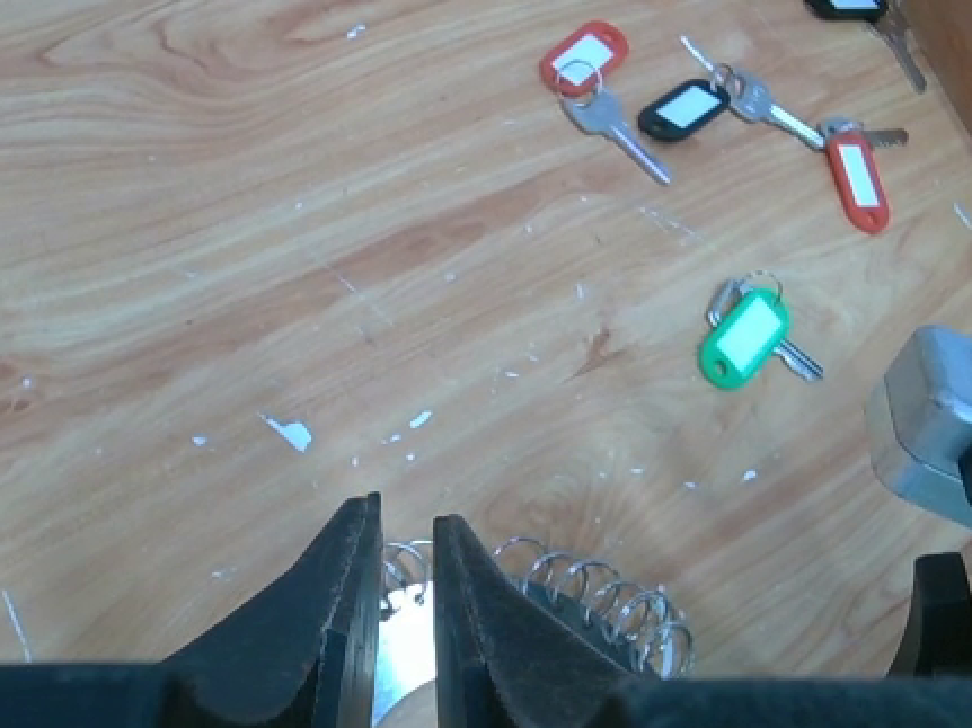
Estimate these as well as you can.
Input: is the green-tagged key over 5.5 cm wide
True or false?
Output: false
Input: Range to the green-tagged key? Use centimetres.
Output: 33.0 cm
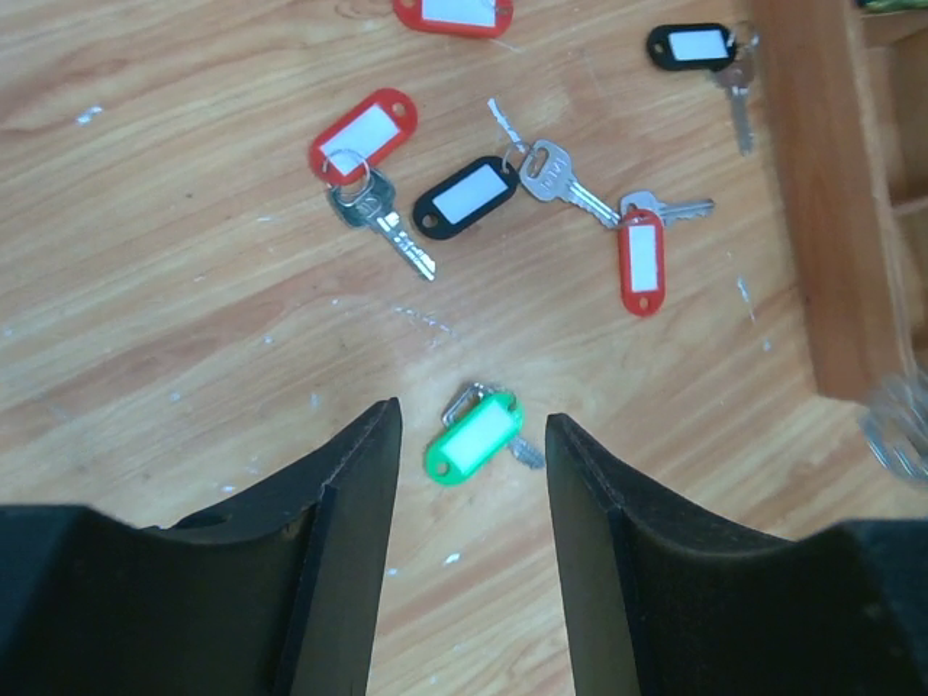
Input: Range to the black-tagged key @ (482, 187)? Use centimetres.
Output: 23.4 cm
